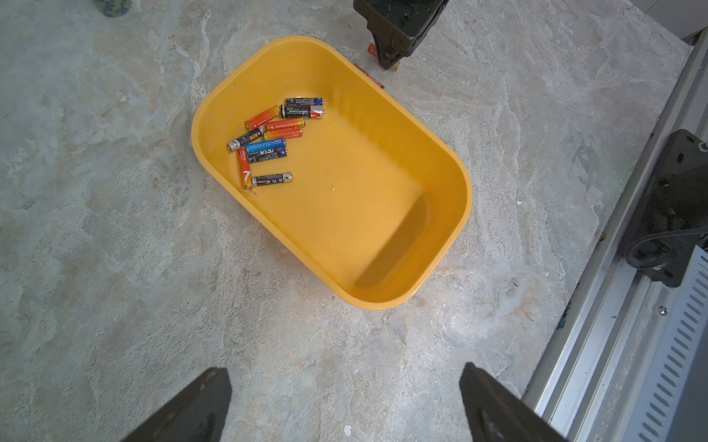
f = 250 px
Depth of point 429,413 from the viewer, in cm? about 24.6 cm
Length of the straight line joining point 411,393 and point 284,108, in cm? about 31.3 cm
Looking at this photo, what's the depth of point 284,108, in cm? about 28.9 cm
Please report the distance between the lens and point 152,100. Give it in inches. about 11.2 in
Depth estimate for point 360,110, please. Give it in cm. about 27.8 cm
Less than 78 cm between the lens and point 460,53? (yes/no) yes
